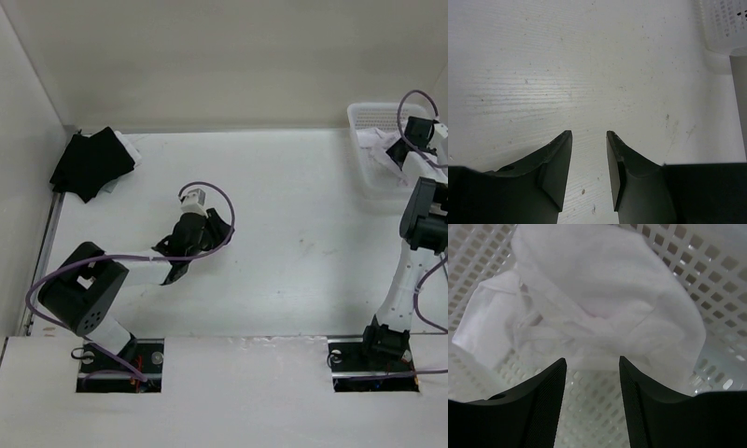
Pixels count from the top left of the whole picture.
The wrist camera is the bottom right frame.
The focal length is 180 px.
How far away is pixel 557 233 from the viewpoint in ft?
0.45

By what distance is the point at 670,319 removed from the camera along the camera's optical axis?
14.9cm

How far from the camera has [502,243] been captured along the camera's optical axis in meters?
0.19

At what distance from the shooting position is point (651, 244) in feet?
0.40

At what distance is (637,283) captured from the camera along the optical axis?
0.440 ft

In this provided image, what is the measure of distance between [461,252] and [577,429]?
0.699 ft

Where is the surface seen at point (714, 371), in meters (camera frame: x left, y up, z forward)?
(-0.107, -0.031, 0.166)

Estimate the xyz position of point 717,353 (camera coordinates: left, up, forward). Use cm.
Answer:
(-10.5, -1.4, 16.1)

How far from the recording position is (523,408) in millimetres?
66

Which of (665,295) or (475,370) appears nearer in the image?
(665,295)

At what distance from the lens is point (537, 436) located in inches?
3.14

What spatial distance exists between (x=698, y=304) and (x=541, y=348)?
16.3 centimetres

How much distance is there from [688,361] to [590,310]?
0.321 ft

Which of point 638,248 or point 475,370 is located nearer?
point 638,248

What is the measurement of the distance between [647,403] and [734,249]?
0.08 meters

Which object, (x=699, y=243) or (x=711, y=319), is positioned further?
(x=711, y=319)

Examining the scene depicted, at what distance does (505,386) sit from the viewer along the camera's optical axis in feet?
0.71

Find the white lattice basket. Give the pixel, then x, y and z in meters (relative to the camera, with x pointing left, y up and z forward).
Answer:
[724,271], at (-0.069, 0.037, 0.099)

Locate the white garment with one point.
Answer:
[588,307]
